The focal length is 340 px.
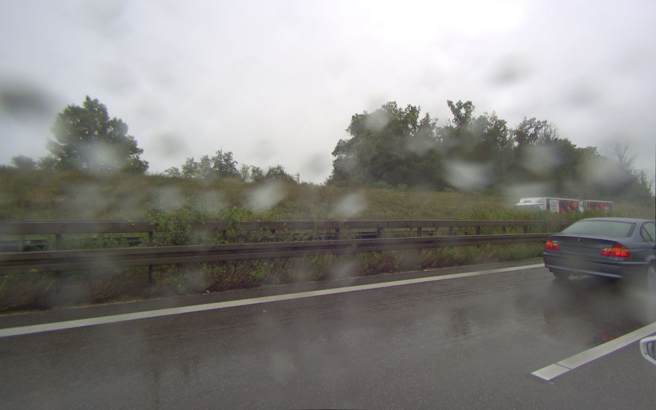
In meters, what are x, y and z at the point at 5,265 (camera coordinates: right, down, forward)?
(-4.71, 0.80, 4.88)

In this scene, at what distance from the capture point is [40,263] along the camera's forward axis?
5.01 meters

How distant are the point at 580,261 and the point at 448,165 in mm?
66565

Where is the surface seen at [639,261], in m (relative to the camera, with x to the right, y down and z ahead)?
(5.61, 0.95, 6.11)

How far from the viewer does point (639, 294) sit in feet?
19.9

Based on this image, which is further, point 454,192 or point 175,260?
point 454,192

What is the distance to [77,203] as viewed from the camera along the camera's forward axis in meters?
26.0

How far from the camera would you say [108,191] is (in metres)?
29.0

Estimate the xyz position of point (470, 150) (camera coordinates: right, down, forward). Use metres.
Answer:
(31.97, -12.55, 77.00)

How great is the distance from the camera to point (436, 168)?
7444cm

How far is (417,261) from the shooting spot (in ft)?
29.3

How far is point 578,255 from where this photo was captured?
6.59 m

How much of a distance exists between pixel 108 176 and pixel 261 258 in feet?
103

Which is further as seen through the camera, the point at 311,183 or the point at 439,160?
the point at 439,160

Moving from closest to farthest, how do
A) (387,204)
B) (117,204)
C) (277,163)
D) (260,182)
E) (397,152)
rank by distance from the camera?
(117,204)
(260,182)
(387,204)
(277,163)
(397,152)

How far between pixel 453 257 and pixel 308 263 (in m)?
4.48

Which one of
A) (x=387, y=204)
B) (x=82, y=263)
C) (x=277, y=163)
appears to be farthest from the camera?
(x=277, y=163)

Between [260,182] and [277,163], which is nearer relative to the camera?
[260,182]

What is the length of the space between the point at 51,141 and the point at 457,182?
6547 centimetres

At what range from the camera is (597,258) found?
21.1 feet

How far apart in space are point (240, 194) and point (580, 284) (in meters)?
31.6

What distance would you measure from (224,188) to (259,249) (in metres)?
30.3

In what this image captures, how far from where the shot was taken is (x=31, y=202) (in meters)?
24.8
